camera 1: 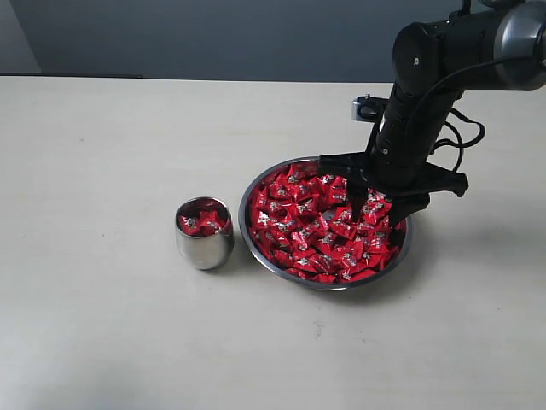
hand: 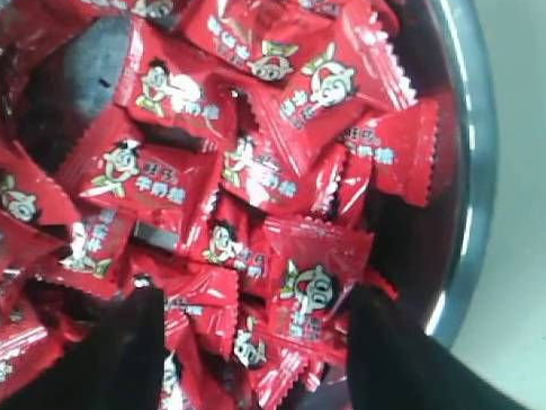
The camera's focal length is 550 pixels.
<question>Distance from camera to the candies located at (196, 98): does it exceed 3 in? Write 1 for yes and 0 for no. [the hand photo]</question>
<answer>1</answer>
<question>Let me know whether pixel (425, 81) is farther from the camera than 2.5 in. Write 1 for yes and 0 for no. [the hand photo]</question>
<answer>1</answer>
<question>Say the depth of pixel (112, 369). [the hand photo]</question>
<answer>3.3 in.</answer>
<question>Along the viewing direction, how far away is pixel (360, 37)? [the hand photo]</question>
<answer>5.1 in.</answer>
